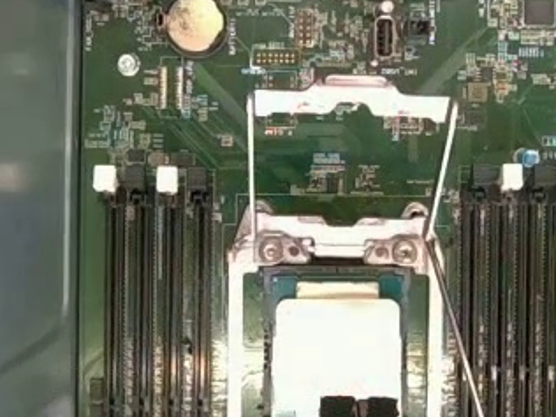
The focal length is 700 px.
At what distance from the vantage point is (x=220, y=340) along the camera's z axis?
250 mm

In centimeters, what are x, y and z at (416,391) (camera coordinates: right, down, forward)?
(4.9, 6.4, 24.9)

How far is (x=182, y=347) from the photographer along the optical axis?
0.25 m

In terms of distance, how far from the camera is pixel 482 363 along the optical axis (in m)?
0.25

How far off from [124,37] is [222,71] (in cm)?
3.7

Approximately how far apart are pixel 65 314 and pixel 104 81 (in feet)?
0.27

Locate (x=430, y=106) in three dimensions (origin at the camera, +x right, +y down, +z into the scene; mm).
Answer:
(54, -36, 244)

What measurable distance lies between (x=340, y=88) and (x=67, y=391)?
0.14 m

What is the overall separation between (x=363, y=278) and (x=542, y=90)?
9.3 cm

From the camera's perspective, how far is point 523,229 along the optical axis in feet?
0.79

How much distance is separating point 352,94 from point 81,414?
5.78 inches

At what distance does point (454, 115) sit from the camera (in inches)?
9.58

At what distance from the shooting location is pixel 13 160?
0.20 m

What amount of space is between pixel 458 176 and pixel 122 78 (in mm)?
124

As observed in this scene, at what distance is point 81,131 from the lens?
0.25m

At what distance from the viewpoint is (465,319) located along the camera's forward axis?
246mm

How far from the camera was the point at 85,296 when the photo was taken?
251mm

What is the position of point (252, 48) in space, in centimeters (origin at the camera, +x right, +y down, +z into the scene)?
(-0.9, -5.7, 24.5)
